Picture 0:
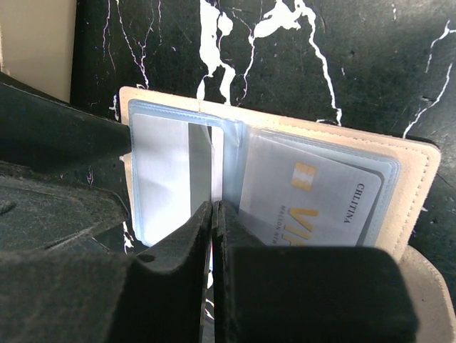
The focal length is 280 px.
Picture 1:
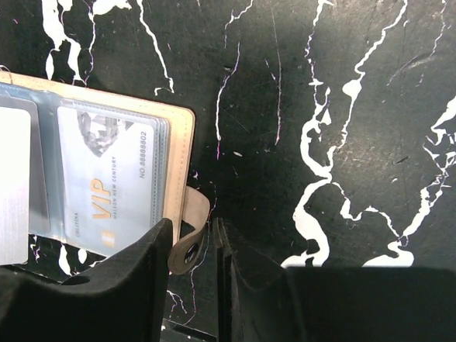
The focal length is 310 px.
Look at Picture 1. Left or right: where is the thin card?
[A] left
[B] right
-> A
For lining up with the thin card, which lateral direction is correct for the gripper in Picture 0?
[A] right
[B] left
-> A
